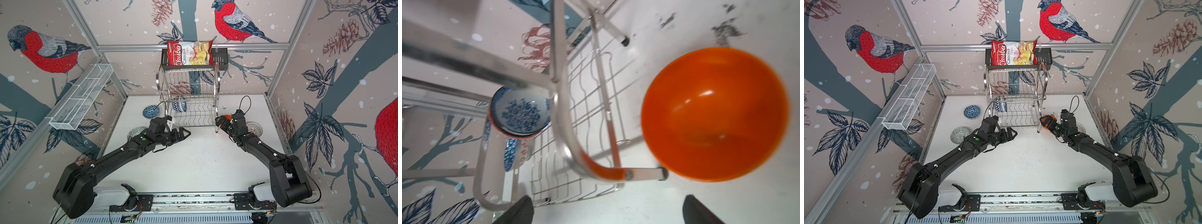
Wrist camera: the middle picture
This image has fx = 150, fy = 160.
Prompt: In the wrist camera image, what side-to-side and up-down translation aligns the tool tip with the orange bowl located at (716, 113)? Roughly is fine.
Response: 0.12 meters to the right and 0.02 meters up

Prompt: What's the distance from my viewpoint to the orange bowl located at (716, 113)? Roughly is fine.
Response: approximately 0.16 meters

